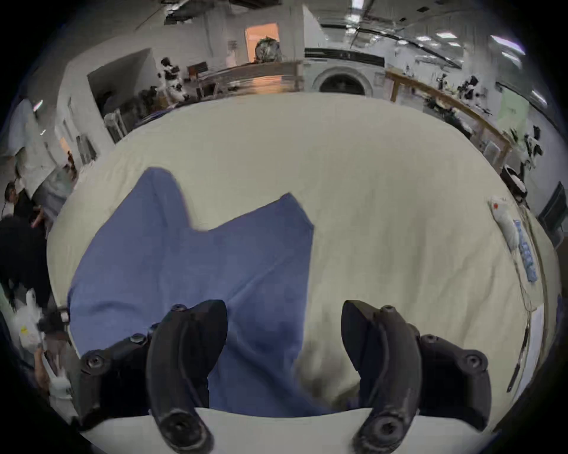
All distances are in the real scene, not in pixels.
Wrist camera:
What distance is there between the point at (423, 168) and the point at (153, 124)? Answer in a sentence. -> Measured in 3D, the distance from the point at (423, 168) to the point at (153, 124) is 116.0 centimetres.
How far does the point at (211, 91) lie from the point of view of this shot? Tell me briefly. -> The point at (211, 91) sits 376.3 centimetres from the camera.
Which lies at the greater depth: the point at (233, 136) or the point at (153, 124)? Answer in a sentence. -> Comparing how far the point at (233, 136) and the point at (153, 124) are from the camera, the farther is the point at (153, 124).
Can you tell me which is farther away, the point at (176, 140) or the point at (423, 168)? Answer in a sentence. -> Ranking the point at (176, 140) and the point at (423, 168) by depth, the farther comes out as the point at (176, 140).
